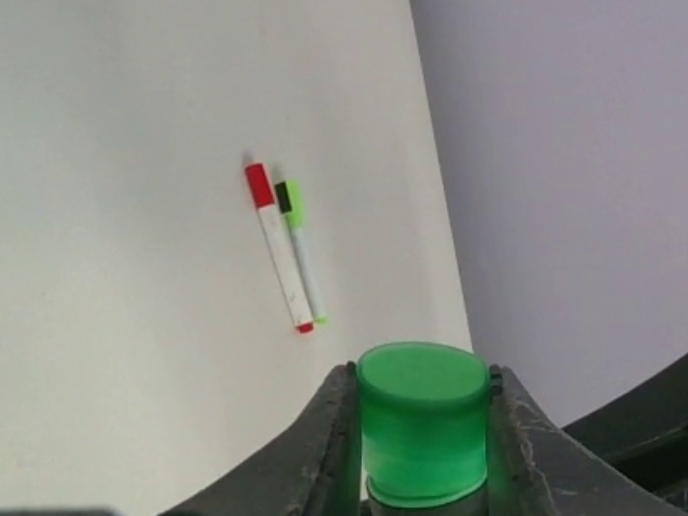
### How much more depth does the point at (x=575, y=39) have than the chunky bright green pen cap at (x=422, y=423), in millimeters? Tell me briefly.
The point at (x=575, y=39) is 565 millimetres farther back.

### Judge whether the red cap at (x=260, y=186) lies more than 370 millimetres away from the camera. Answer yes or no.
yes

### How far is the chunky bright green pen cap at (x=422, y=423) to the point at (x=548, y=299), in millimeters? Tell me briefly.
I'd say 607 millimetres.

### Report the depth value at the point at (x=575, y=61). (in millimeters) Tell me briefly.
695 millimetres from the camera.

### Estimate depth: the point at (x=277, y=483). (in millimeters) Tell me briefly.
Maybe 89 millimetres.

